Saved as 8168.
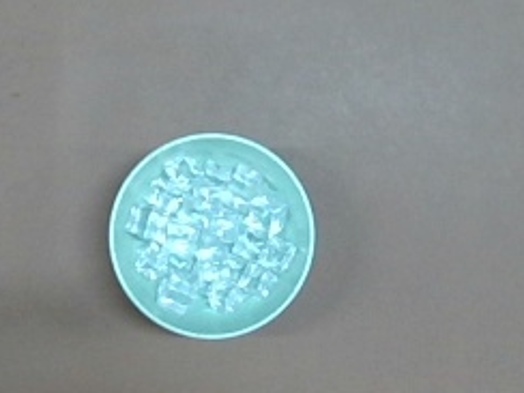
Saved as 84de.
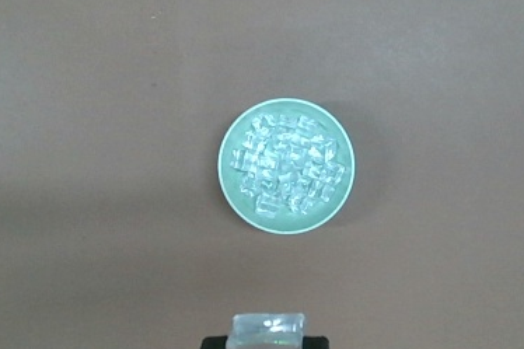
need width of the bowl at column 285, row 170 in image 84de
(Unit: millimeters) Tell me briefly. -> The width of the bowl at column 285, row 170 in image 84de is 137 millimeters.
